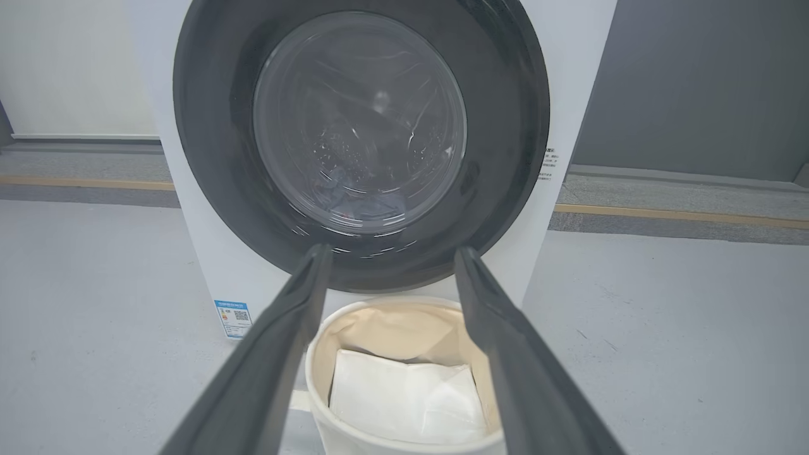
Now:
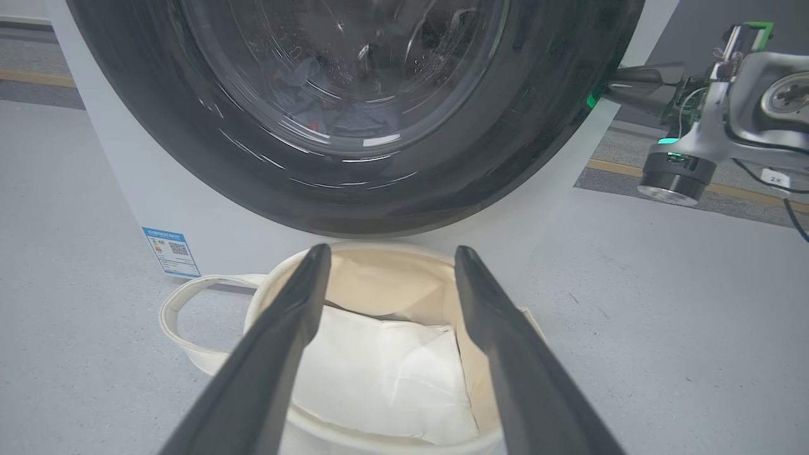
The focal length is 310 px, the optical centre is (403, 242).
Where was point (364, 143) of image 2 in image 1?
[383, 223]
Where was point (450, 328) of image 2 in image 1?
[466, 367]
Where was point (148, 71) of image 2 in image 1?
[236, 191]
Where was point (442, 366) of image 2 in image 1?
[462, 398]
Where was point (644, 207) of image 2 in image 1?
[644, 243]
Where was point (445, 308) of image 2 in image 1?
[460, 349]
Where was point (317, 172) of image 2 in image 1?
[350, 247]
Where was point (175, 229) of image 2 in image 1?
[239, 299]
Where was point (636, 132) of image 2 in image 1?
[625, 175]
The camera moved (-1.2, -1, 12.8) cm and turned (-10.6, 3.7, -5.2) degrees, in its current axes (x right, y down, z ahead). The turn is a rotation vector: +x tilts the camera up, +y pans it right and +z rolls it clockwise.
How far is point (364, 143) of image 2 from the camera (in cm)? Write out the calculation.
Same point in image 1: (383, 223)
Lens distortion: small
Corrected for the turn = (383, 223) rotated by (10.6, -3.7, 5.2) degrees = (366, 161)
Parallax in y = 161 - 143 = 18 px
Pixels from centre = 161 - 242 = -81 px
Depth = (focal length · move down - pixels from centre · move ahead) / parallax = (310 · (-1) - (-81) · 12.8) / 18 = (-310 - (-1036.8)) / 18 = 726.8 / 18 = 40.4 cm
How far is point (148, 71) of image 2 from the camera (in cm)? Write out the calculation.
Same point in image 1: (236, 191)
Lens distortion: too large to triangulate
Estimated depth ≈ 31.3 cm
